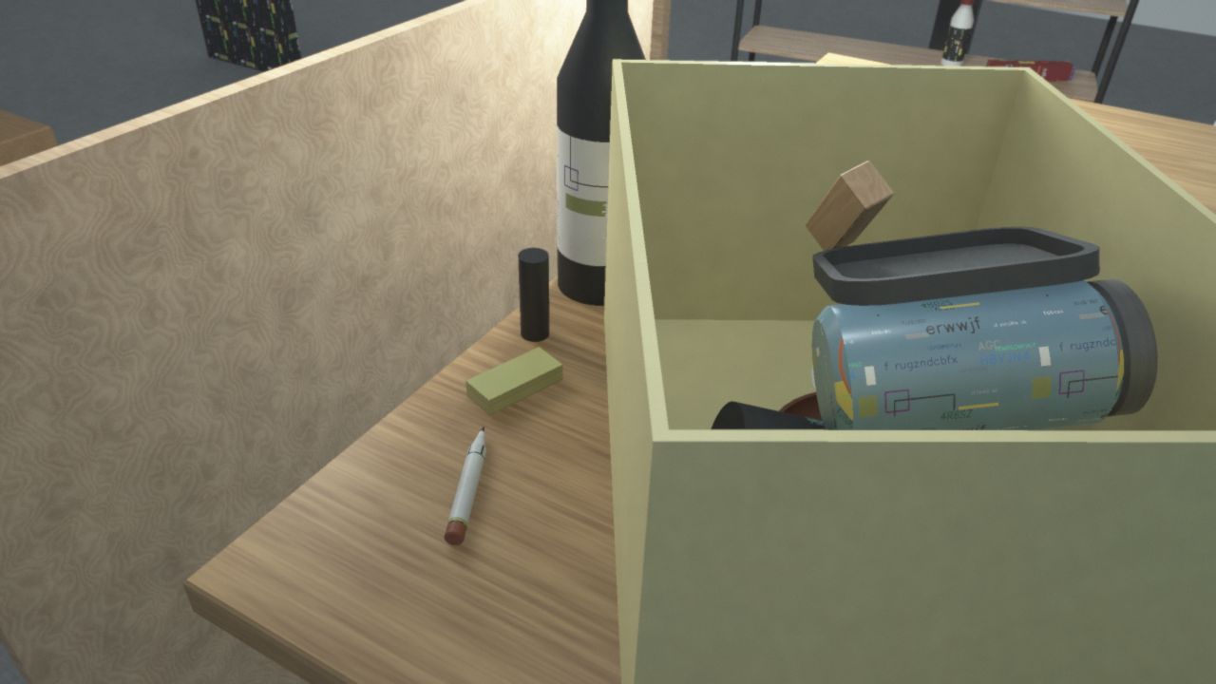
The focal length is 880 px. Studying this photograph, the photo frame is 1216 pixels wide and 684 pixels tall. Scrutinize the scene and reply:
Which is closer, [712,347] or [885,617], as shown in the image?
[885,617]

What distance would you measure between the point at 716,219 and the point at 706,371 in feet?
0.392

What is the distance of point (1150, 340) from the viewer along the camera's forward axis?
402 mm

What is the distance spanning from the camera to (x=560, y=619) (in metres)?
0.502

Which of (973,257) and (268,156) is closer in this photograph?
(973,257)

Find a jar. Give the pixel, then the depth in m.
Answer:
(986, 360), 0.404 m

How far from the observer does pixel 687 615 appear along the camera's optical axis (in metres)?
0.353

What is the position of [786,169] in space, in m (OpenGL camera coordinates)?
(0.135, 0.131, -0.670)

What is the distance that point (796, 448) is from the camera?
0.993ft

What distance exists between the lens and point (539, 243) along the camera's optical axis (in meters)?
1.396

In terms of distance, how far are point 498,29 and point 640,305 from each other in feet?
2.853

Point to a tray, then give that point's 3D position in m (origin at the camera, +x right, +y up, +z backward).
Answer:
(953,257), at (0.197, 0.048, -0.504)

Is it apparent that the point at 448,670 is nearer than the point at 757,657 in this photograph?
No

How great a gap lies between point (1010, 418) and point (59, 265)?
70.9 cm

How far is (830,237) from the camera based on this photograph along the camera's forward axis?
1.769 feet

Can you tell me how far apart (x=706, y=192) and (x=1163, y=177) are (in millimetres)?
301

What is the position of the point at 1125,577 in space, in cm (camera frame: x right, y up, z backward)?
(20.3, -9.2, -34.8)

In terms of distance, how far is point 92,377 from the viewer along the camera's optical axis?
0.776 m

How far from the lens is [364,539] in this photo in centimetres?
54.6
